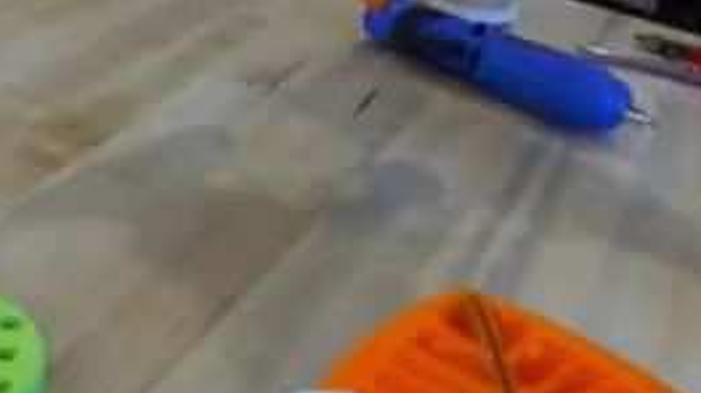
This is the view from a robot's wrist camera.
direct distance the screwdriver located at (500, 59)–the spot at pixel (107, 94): 27.5cm
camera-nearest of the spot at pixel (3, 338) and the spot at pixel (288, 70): the spot at pixel (3, 338)
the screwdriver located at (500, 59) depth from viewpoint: 70.2cm
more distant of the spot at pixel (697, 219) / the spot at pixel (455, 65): the spot at pixel (455, 65)
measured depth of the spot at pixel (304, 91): 67.6cm
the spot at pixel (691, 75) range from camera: 81.5cm
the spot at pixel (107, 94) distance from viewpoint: 61.8cm
